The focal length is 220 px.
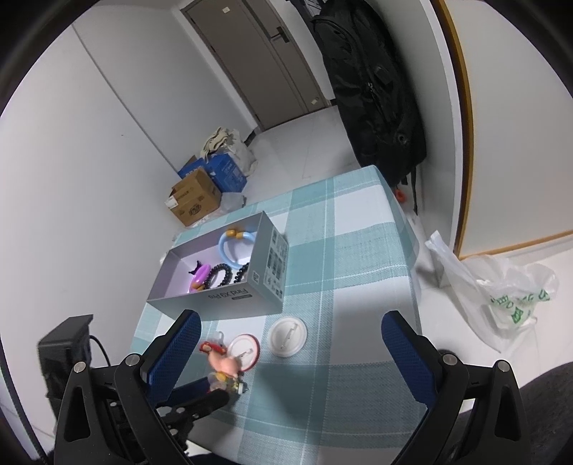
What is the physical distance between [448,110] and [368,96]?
0.526ft

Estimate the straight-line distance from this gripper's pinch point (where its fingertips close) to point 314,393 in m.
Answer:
0.088

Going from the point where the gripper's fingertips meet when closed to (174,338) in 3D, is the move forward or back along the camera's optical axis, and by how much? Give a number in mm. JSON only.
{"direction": "back", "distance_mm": 53}

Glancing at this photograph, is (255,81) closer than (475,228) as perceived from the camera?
No

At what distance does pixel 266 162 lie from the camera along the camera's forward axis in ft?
5.348

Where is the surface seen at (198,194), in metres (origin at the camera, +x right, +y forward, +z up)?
(-0.511, 1.096, 0.292)

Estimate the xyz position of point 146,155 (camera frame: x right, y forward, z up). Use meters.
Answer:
(-0.888, 1.041, 0.568)

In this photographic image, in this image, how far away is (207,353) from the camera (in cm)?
22.5

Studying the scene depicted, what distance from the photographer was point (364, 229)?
242mm

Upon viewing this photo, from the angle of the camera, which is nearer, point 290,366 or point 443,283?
point 290,366

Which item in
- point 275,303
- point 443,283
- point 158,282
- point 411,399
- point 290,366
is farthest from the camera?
point 443,283

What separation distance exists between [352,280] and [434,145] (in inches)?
13.31

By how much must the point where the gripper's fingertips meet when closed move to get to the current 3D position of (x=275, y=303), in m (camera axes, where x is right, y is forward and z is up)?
(-0.018, 0.085, -0.019)

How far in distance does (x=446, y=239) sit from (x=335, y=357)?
16.13 inches

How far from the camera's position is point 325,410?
138mm

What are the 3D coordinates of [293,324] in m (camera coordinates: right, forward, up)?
(0.001, 0.204, -0.073)

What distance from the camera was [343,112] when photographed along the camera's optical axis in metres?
0.388

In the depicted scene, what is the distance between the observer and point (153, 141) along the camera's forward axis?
109.0cm

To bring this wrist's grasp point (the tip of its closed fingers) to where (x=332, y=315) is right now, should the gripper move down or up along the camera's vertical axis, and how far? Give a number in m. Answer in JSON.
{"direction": "down", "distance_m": 0.025}

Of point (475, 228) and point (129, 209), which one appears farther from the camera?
point (129, 209)

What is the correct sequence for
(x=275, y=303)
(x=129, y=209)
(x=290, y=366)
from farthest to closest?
(x=129, y=209) > (x=275, y=303) > (x=290, y=366)

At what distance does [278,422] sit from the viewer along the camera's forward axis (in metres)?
0.145

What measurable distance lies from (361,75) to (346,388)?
438mm

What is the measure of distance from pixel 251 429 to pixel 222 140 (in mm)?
1534

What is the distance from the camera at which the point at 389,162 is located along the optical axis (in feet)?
1.354

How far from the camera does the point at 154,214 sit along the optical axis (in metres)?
1.083

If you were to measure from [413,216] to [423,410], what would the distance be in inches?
29.95
